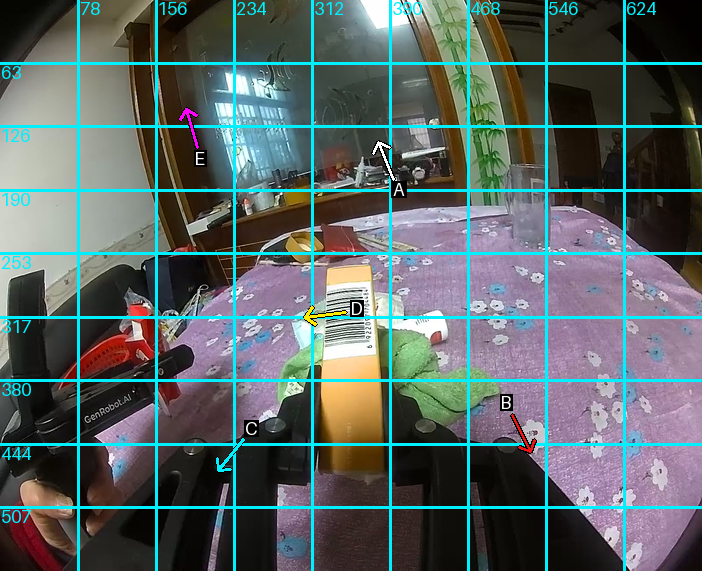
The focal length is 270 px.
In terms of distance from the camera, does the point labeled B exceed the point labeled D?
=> no
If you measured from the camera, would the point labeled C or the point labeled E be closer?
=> point labeled C
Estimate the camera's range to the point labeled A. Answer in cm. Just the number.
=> 88.1
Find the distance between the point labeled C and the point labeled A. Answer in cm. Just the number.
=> 106.1
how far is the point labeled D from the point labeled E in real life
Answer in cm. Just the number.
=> 153.9
